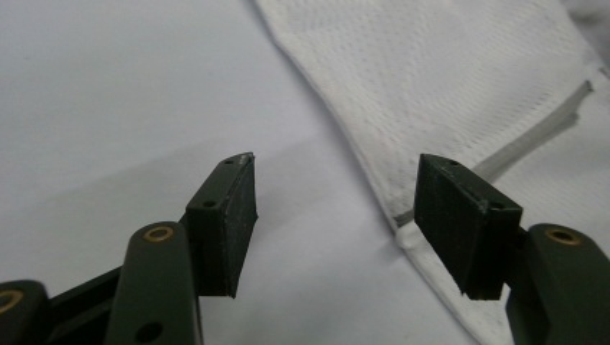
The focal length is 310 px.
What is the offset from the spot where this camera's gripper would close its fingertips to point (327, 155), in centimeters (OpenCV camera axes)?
(0.1, -1.0, 4.8)

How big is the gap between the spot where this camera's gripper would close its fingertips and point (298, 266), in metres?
0.047

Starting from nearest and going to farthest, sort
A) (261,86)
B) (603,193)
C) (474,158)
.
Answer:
(261,86) → (474,158) → (603,193)

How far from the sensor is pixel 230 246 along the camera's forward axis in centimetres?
7.7

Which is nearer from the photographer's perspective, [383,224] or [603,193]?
[383,224]

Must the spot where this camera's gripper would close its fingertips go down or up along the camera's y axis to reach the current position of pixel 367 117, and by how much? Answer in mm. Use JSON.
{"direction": "up", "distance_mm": 34}

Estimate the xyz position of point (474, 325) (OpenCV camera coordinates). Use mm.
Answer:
(84, 76, 154)

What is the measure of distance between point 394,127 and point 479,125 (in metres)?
0.070

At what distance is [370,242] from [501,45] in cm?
21.4

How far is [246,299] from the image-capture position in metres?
0.124

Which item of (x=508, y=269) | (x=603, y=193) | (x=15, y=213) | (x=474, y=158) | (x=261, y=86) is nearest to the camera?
(x=508, y=269)

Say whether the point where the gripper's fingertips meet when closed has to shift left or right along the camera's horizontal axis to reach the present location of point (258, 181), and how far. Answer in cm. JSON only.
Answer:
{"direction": "left", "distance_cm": 3.1}

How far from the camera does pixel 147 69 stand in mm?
144

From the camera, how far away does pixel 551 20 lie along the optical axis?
299 mm

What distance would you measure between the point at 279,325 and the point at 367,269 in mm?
47

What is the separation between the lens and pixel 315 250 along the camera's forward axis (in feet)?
0.459

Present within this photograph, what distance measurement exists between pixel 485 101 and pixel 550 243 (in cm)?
18.3

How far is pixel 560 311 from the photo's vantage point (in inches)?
2.06

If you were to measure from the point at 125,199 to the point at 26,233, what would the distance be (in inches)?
1.26

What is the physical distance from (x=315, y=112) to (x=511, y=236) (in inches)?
4.48

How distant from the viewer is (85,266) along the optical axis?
0.110 m

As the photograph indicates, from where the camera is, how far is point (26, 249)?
0.348ft

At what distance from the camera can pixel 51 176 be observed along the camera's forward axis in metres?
0.116

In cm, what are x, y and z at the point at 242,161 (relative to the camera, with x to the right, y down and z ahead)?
(-2.0, -0.3, 9.8)

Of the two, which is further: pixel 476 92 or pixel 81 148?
pixel 476 92

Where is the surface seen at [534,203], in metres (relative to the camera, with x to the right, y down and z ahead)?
(0.148, 0.020, 0.200)

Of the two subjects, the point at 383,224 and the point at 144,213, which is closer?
the point at 144,213
